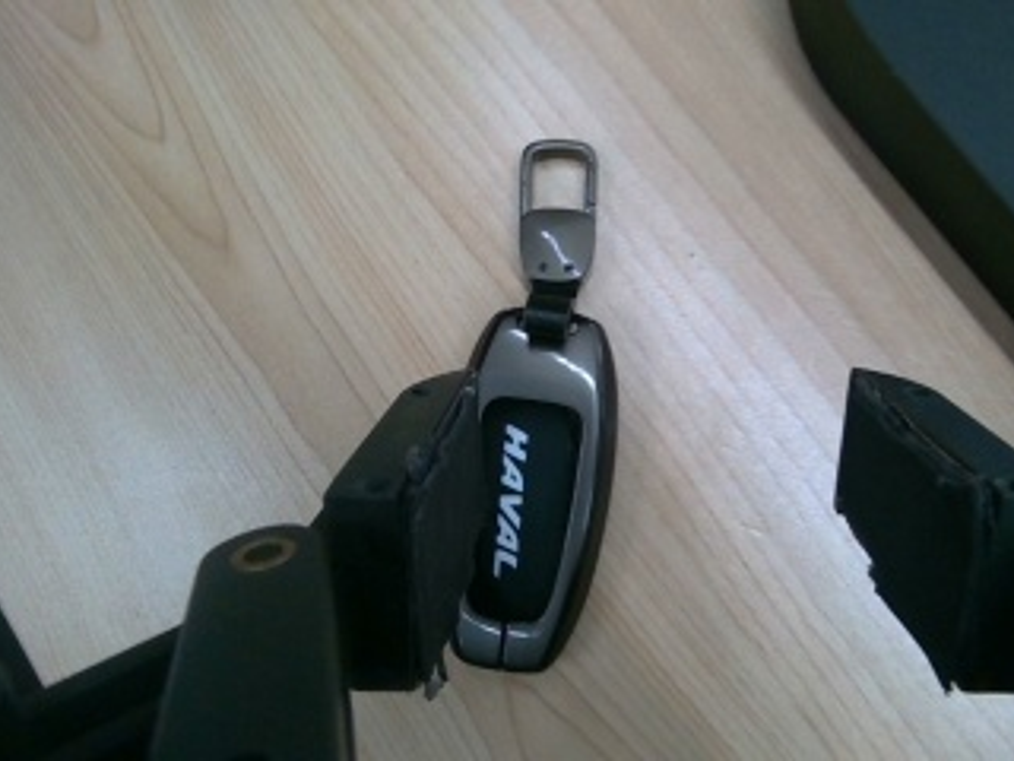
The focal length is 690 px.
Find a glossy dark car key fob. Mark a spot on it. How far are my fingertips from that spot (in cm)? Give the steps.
Where the fingertips would meet: at (658, 420), depth ~ 11.2 cm
Glossy dark car key fob: at (543, 363), depth ~ 16.8 cm
Ahead = object depth - fingertip depth = 16.8 - 11.2 = 5.6 cm
Right of the fingertips ~ -2.4 cm
Down from the fingertips ~ -1.1 cm
Distance = sqrt(ahead**2 + right**2 + down**2) = sqrt(5.6**2 + (-2.4)**2 + (-1.1)**2) = 6.2 cm
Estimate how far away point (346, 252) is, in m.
0.194
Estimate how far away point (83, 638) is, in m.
0.178
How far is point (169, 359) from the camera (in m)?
0.189
